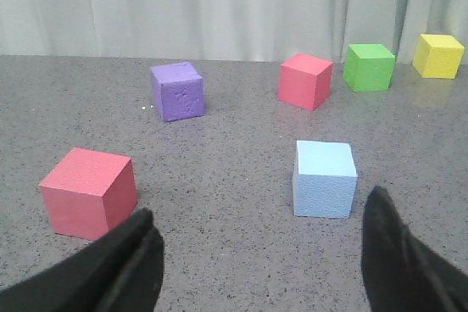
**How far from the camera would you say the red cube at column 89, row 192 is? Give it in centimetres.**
36.7cm

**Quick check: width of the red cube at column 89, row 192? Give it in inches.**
3.6in

